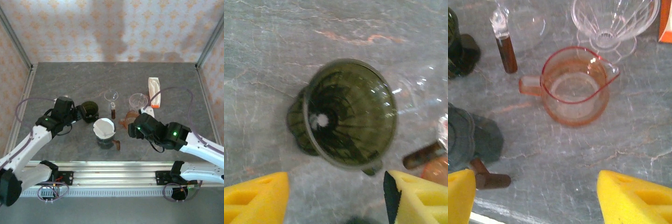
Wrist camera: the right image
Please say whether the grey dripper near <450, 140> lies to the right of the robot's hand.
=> no
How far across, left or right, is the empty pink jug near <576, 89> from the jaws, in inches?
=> 2.6 inches to the right
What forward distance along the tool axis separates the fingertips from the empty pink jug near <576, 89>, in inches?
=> about 8.6 inches
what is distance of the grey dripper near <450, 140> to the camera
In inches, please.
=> about 8.6 inches
